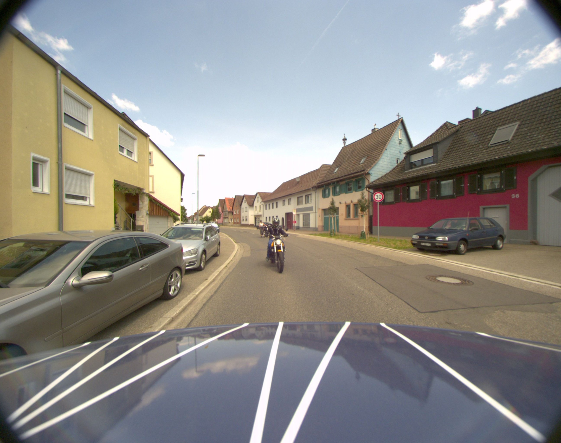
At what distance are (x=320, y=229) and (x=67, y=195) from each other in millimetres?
22976

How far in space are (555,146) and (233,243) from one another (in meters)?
17.9

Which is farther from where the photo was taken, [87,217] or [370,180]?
[370,180]

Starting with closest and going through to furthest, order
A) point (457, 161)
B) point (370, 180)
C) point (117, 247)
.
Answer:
1. point (117, 247)
2. point (457, 161)
3. point (370, 180)

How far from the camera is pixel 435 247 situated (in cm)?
764

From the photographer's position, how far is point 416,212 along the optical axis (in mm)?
14435

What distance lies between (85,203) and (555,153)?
19.7 meters

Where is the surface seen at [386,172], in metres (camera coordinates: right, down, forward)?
(10.33, -5.00, 19.44)

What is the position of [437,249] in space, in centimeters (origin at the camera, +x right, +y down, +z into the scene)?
(605, 101, 762)

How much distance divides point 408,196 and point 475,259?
8855mm

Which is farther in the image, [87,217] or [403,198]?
[403,198]

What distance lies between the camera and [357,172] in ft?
63.4

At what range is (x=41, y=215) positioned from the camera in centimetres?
626

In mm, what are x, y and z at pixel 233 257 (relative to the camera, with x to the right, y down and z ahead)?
(-2378, 1643, 9668)

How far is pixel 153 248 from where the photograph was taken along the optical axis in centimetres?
372

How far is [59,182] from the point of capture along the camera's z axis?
6.70m

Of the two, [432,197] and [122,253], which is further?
[432,197]

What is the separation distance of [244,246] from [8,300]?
12.2m

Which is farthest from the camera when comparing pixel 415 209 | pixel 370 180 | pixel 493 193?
pixel 370 180

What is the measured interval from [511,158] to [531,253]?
4644 millimetres

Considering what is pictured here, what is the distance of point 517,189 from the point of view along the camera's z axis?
9.82 m

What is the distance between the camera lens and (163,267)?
3758 mm

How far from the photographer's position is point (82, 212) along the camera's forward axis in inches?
302
